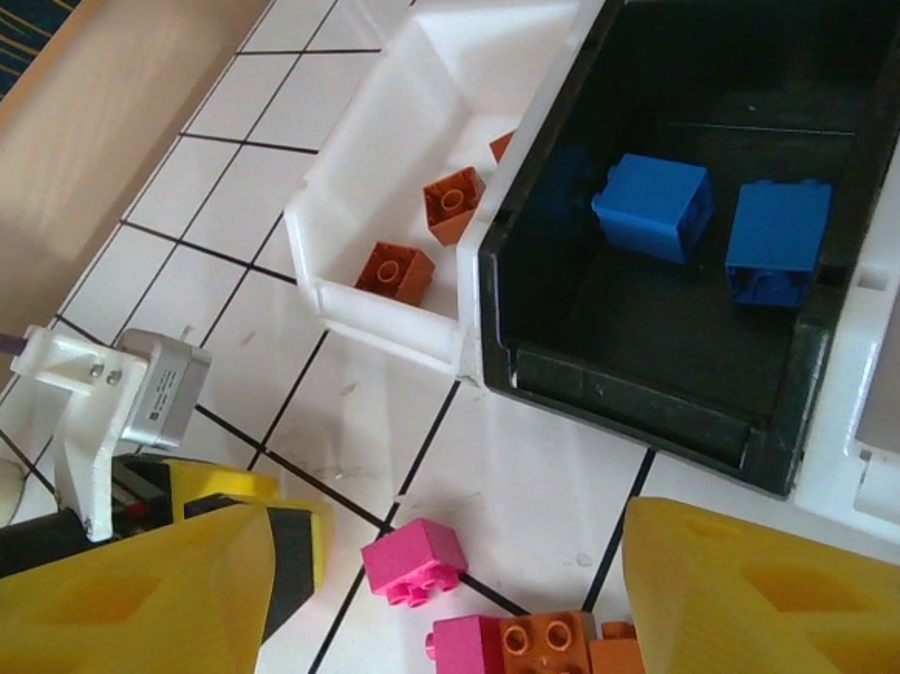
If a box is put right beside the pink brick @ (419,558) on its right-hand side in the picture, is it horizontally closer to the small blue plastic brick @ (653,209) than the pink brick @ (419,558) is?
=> yes
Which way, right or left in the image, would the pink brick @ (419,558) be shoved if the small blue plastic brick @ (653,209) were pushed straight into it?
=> left
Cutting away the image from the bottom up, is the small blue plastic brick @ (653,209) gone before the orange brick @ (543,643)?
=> no
